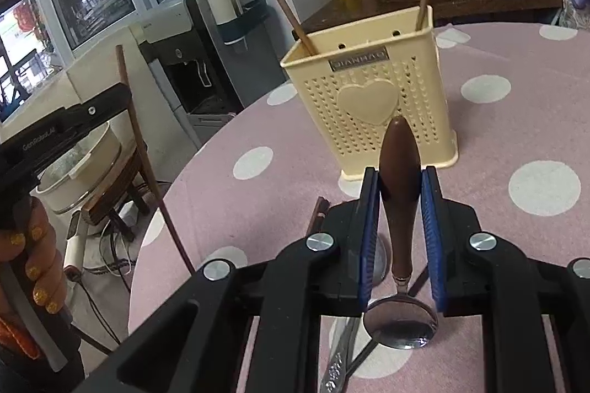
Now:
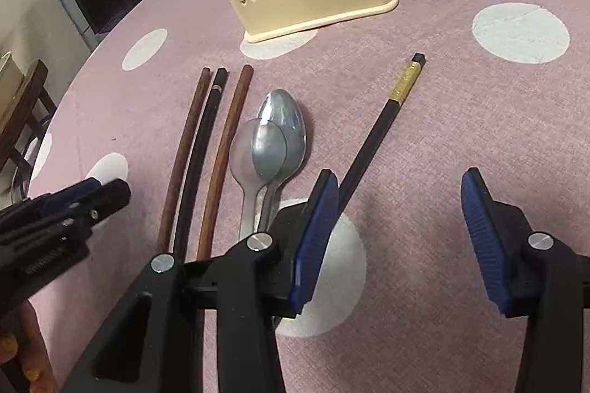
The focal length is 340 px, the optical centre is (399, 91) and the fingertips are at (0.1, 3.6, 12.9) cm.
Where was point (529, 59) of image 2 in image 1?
[545, 212]
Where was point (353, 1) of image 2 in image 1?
[423, 159]
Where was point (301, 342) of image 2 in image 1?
[367, 381]
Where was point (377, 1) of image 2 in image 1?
[442, 159]
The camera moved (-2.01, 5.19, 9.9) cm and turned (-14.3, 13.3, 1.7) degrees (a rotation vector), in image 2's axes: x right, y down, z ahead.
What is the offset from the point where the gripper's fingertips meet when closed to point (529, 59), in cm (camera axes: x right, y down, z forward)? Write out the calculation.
In image 1: (545, 212)
Lens distortion: too large to triangulate
Depth ≈ 20.5 cm
Right of the camera ≈ 8.3 cm
Down from the camera ≈ -2.0 cm
From the fingertips = (right, down, depth) - fingertips = (8.3, -2.0, 20.5) - (0.1, 3.6, 12.9) = (8.2, -5.6, 7.6) cm
Would the fingertips close on that exact spot? no
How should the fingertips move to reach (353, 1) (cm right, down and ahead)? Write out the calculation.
In image 1: (423, 159)
Lens distortion: small
With the camera's turn undone = (423, 159) rotated by (14.3, -13.3, -1.7) degrees = (344, 74)
Parallax in y = 74 - 1 = 73 px
Pixels from centre = 74 - 91 = -17 px
Depth = (focal length × move down - pixels from centre × move ahead) / parallax = (340 × 5.19 - (-17) × 9.9) / 73 = (1764.6 - (-168.3)) / 73 = 1932.9 / 73 = 26.5 cm
Right of the camera ≈ -3.7 cm
Down from the camera ≈ -7.1 cm
From the fingertips = (right, down, depth) - fingertips = (-3.7, -7.1, 26.5) - (0.1, 3.6, 12.9) = (-3.8, -10.7, 13.6) cm
Would the fingertips close on that exact spot? no
